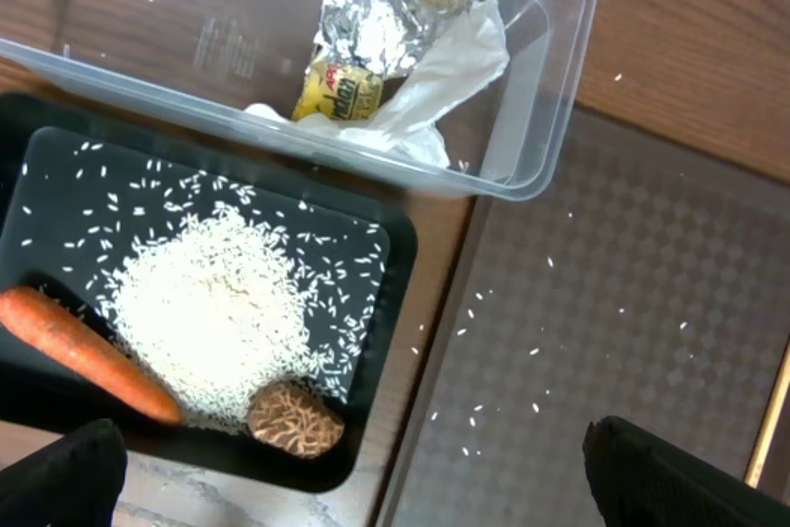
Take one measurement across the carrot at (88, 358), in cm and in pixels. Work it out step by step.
True span ≈ 2.5 cm
Edge pixels: (78, 374), (102, 339)
Span in the image = sqrt((102 - 78)^2 + (374 - 339)^2) = 42 px
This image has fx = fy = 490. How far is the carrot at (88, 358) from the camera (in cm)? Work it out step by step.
Distance = focal length * true span / span in the image = 490 * 2.5 / 42 = 29.2 cm
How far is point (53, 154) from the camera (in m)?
0.320
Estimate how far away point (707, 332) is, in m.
0.371
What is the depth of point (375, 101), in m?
0.326
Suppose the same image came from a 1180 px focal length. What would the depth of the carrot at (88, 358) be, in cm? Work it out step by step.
Distance = focal length * true span / span in the image = 1180 * 2.5 / 42 = 70.2 cm
